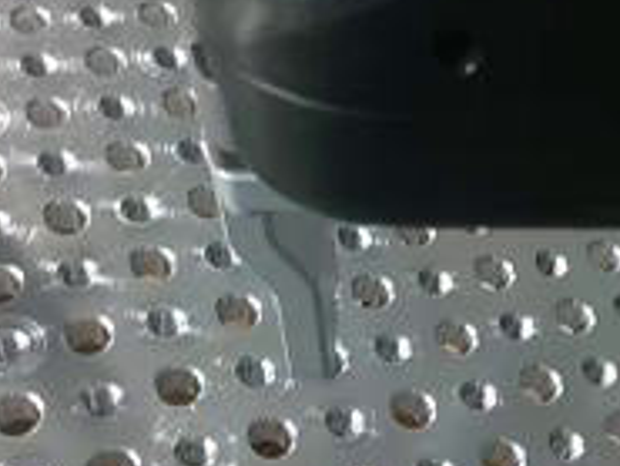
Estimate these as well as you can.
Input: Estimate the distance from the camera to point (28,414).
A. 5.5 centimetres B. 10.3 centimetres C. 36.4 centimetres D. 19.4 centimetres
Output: D
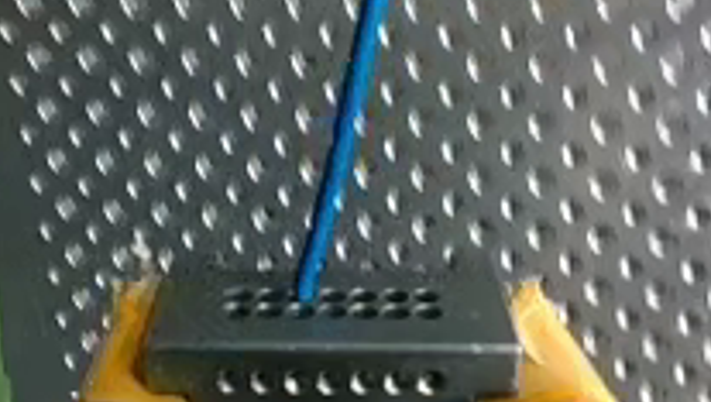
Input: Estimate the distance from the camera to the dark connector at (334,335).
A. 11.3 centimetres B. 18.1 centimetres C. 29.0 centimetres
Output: A
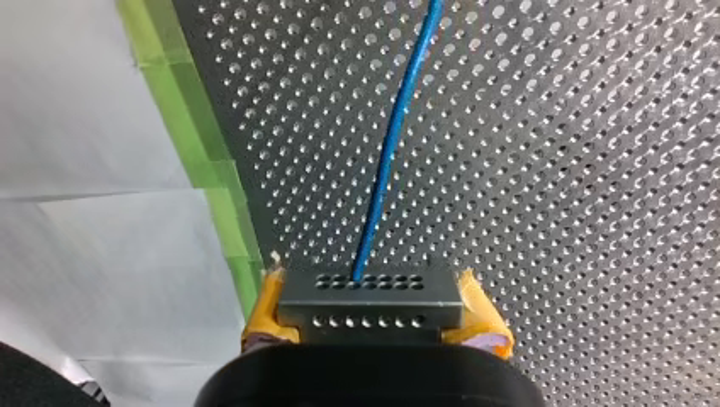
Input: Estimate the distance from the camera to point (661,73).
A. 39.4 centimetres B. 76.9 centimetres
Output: A
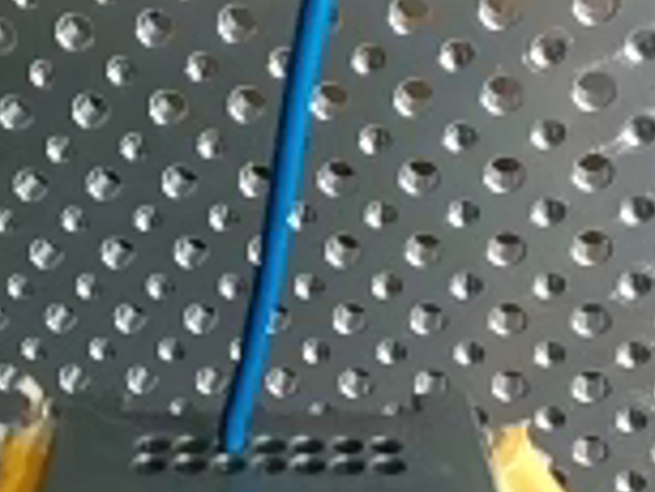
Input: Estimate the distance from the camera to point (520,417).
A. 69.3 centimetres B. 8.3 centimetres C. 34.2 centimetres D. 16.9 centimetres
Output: C
